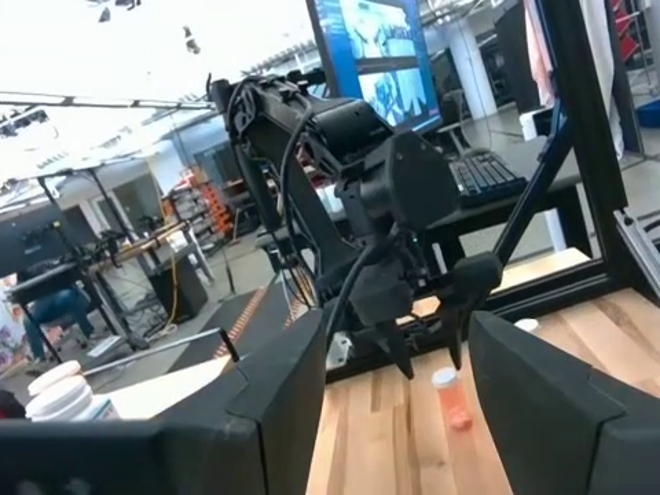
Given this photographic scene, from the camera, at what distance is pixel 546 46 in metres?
0.490

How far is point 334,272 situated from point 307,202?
10.7 cm

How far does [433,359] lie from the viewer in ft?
1.921

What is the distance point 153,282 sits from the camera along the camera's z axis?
4059 millimetres

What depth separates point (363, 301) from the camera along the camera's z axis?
0.378 m

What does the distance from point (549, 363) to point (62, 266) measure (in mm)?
4414

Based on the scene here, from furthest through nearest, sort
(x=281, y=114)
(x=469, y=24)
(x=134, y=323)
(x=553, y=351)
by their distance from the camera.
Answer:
(x=469, y=24), (x=134, y=323), (x=281, y=114), (x=553, y=351)

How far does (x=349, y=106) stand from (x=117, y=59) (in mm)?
4679

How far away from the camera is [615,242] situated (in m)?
0.532

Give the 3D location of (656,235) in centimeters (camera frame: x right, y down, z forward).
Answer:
(46.2, -1.7, 59.6)

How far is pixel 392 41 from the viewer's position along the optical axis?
1.134 m

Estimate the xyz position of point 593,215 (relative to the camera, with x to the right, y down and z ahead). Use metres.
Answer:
(0.332, -0.041, 0.538)

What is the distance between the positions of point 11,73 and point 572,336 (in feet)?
14.348

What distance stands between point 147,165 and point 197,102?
87.0 centimetres

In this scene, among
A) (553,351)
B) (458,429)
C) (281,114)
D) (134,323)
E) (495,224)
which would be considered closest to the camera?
(553,351)

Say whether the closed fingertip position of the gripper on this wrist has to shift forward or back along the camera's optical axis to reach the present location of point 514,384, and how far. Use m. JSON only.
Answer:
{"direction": "back", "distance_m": 0.029}

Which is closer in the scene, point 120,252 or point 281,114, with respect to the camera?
point 281,114

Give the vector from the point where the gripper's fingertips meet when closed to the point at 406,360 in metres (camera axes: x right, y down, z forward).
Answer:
(0.062, 0.097, 0.346)

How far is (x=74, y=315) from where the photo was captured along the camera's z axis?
3977 millimetres

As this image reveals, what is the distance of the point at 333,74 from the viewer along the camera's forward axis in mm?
855

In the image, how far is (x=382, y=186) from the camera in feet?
1.150

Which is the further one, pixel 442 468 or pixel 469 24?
pixel 469 24

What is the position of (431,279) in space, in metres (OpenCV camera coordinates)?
(0.097, 0.031, 0.422)

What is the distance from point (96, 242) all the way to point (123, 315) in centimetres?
69.2

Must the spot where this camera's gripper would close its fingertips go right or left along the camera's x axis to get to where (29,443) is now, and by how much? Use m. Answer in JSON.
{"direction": "left", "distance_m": 0.041}

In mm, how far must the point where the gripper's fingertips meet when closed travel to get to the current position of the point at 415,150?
266
